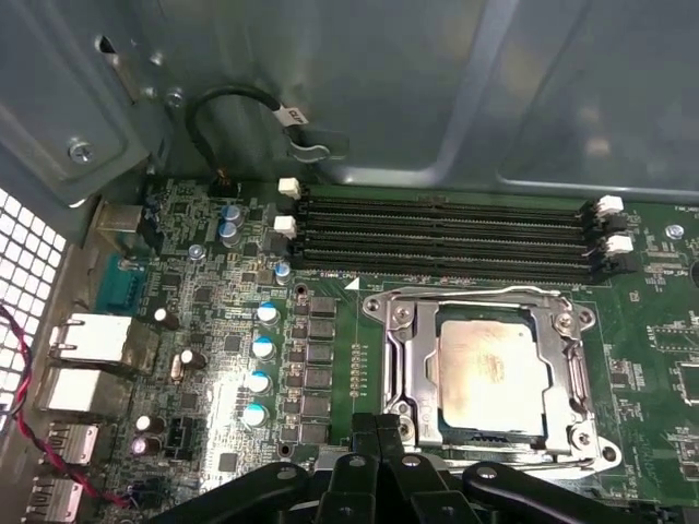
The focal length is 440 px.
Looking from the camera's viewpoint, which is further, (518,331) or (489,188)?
(489,188)

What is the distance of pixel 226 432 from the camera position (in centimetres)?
16.9

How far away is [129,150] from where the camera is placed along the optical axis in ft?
0.508

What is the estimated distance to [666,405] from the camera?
0.578ft

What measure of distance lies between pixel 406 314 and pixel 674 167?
5.48 inches

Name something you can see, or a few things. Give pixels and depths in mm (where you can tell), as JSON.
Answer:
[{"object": "wire lever", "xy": [469, 292]}, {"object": "motherboard", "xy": [328, 273], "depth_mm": 196}, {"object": "cpu cover", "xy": [414, 360], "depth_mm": 175}]

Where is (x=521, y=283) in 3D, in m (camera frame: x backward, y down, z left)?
(-0.196, 0.007, -0.079)

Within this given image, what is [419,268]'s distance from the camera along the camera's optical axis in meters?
0.196

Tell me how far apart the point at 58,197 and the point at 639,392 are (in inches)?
9.34

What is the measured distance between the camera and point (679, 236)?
0.206 meters

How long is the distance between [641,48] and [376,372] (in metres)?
0.148

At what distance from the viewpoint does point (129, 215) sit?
17.7 cm

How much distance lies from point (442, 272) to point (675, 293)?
4.24 inches

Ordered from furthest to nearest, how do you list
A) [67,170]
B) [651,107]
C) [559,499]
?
[651,107]
[67,170]
[559,499]

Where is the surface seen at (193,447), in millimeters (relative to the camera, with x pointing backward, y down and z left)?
(-166, 69, 59)

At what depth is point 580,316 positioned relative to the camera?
7.55 inches

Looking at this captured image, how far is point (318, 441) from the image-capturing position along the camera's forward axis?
0.549 feet

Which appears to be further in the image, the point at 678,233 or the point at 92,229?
the point at 678,233
